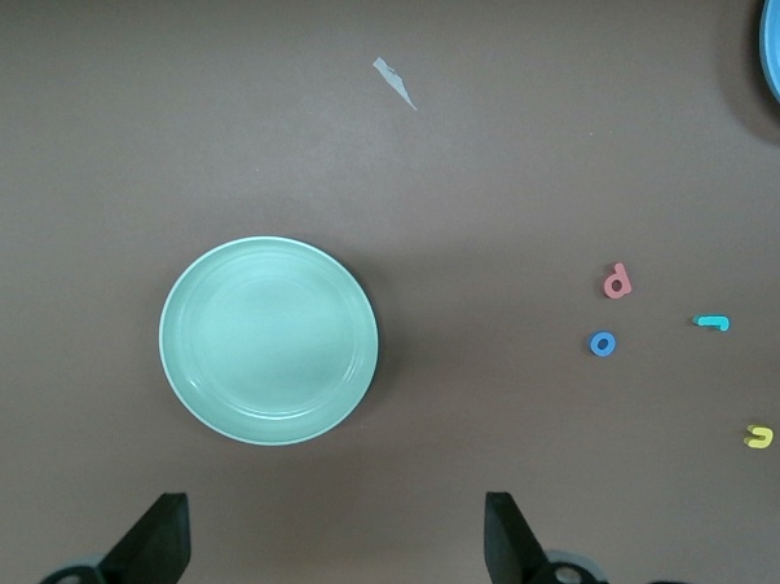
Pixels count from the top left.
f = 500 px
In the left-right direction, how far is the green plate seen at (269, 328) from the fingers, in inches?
3.4 in left.
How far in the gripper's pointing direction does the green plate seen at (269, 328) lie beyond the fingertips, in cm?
That'd be 31.3 cm.
